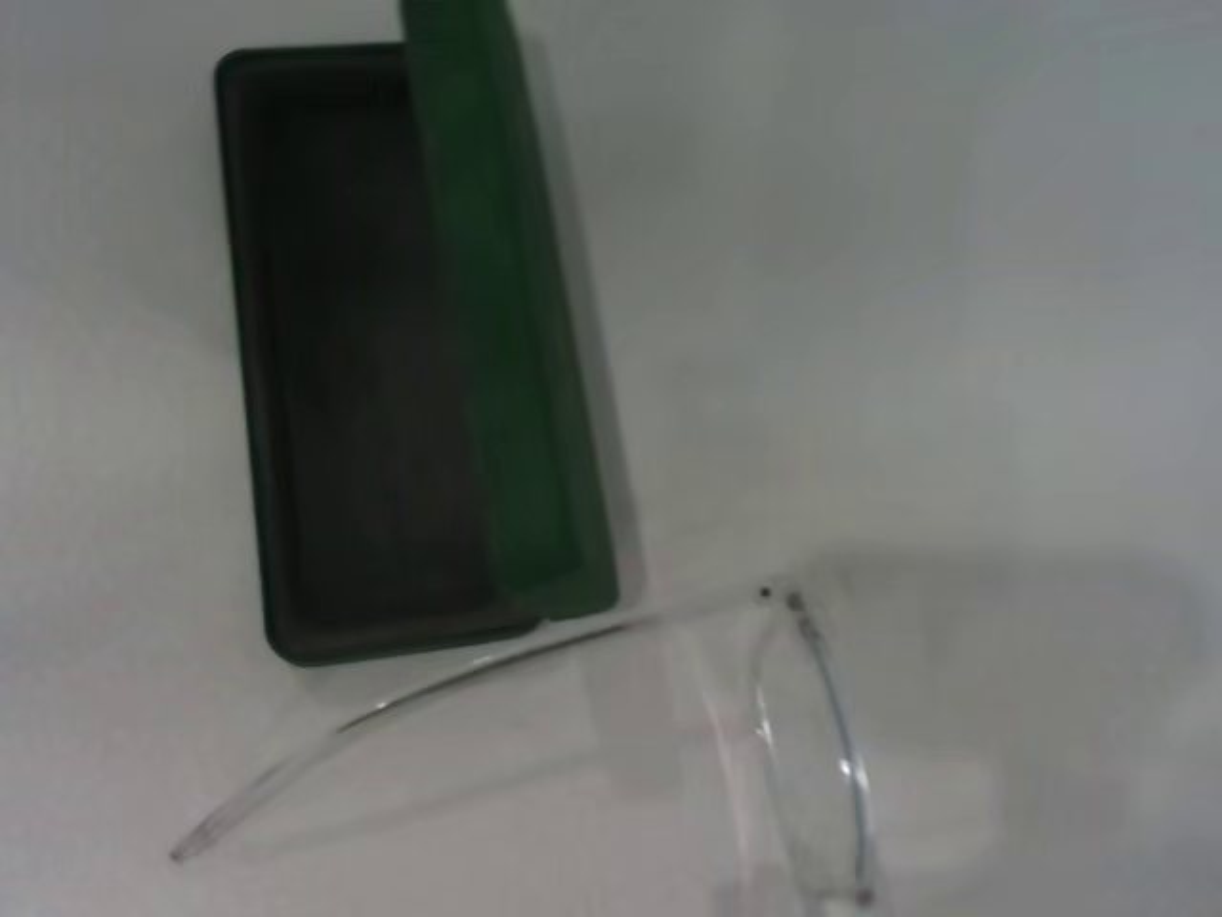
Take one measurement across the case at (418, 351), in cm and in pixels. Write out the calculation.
Physical size ≈ 16.9 cm
Opposite edges: (374, 45), (461, 646)
Apparent size = √((461 - 374)² + (646 - 45)²) = 607 px
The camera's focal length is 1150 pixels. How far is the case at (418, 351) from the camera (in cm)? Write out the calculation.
Distance from the camera = focal length · physical size / apparent size = 1150 · 16.9 / 607 = 32.0 cm
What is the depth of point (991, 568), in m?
0.319
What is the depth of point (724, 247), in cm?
33.4
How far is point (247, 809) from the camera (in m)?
0.272
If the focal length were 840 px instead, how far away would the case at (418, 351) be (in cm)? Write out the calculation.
Distance from the camera = focal length · physical size / apparent size = 840 · 16.9 / 607 = 23.4 cm
